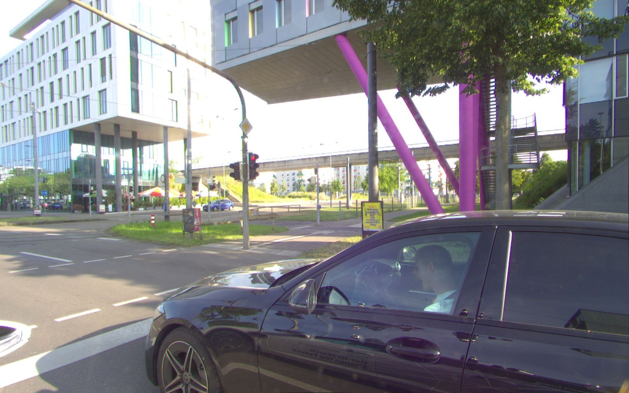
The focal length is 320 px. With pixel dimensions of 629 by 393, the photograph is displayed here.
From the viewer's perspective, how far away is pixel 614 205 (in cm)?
1435

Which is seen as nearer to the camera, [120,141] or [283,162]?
[120,141]

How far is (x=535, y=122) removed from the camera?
23939mm

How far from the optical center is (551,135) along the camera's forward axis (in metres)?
32.7

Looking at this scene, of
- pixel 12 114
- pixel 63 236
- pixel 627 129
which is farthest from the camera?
pixel 12 114

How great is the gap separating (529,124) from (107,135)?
171 ft

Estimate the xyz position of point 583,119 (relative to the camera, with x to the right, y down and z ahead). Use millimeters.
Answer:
(13998, -4146, 16760)

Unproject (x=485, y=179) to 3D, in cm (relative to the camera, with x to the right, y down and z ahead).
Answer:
(1261, -164, 2373)

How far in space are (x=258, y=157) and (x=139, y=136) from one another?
45828 millimetres

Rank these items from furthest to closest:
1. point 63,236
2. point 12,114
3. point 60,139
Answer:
1. point 12,114
2. point 60,139
3. point 63,236

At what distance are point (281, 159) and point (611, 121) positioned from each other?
40816 mm

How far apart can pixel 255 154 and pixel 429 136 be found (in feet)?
81.6

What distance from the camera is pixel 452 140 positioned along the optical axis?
1488 inches

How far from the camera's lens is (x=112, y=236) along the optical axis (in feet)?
43.8

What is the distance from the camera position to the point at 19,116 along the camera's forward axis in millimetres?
52506

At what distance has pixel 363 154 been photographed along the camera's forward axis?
143 ft

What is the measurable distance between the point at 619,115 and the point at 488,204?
10.6 metres

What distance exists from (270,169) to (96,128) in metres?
24.2

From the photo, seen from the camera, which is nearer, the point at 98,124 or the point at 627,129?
the point at 627,129

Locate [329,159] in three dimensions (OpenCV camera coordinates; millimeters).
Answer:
(2084, -5920, 46532)

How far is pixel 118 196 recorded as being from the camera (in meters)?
40.2

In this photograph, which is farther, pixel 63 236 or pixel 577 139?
pixel 577 139

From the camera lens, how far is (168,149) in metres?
22.4
